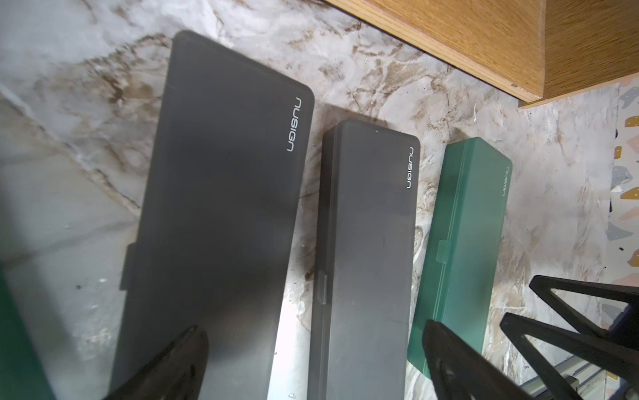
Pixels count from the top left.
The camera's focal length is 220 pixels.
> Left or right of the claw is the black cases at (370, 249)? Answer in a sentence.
To center on the black cases at (370, 249), the arm must translate right.
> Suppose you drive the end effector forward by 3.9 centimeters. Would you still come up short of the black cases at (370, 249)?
Yep.
